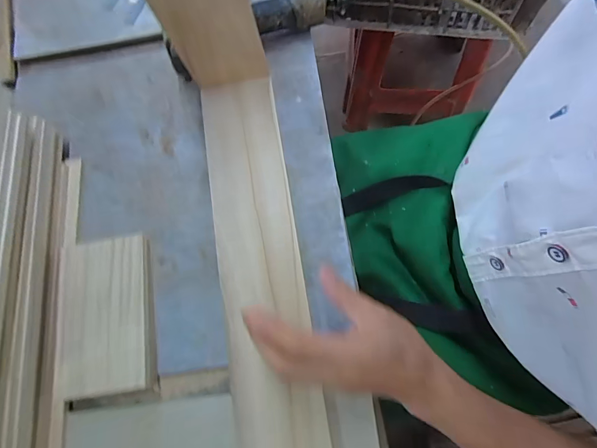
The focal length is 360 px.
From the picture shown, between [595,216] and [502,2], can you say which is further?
[502,2]

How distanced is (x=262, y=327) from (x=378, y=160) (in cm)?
26.5

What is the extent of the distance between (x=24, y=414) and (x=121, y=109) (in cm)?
34.4

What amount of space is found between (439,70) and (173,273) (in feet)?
3.661

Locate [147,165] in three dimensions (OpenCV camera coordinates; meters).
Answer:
(-0.181, -0.071, 0.432)

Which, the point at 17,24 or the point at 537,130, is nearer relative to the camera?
the point at 537,130

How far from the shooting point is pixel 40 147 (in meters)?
0.401

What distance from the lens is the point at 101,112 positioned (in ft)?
1.512

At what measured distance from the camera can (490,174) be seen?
295 mm

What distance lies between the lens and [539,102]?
0.242m

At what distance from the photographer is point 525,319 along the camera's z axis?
0.283 metres

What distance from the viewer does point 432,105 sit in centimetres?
94.8

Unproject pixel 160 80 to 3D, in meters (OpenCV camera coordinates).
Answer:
(-0.178, -0.186, 0.461)

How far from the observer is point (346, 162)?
0.453 meters

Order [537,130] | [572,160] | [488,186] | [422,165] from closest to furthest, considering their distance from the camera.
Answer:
[572,160]
[537,130]
[488,186]
[422,165]

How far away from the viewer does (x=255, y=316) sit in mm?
277

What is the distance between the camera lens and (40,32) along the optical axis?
1.608 ft

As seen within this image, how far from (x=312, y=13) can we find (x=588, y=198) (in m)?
0.360

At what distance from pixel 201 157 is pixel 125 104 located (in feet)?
0.435

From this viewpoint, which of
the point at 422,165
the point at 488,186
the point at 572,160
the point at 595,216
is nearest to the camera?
the point at 595,216

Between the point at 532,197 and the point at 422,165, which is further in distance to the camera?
the point at 422,165

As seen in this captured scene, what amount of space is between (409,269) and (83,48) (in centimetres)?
51.7

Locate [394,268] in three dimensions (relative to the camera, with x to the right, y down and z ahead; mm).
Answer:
(116, 53, 427)
